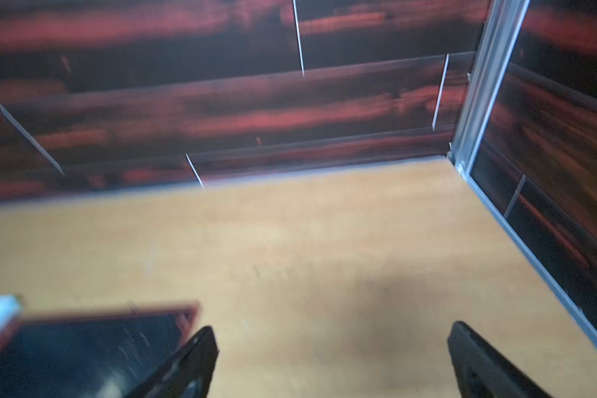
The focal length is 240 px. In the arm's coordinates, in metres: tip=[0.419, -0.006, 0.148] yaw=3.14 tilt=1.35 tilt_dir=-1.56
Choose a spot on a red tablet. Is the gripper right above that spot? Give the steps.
Red tablet: at (91, 343)
Going straight down, the gripper lands: below the picture
Error right in the picture: about -0.250 m
Error up in the picture: about 0.063 m
Picture right, in the arm's axes = (cos(yaw), sin(yaw)) = (cos(3.14), sin(3.14)) = (-1.000, 0.002)
Picture up, in the arm's axes = (-sin(yaw), cos(yaw)) = (-0.002, -1.000)
Move = error right * picture right + error up * picture up = -0.250 * (-1.000, 0.002) + 0.063 * (-0.002, -1.000) = (0.250, -0.064) m
New position = tip + move = (0.419, -0.006) + (0.250, -0.064) = (0.669, -0.070) m
Length of the move = sqrt(0.250^2 + (-0.064)^2) = 0.258 m
Lined up (within 0.02 m)? 0.258 >= 0.02, so no
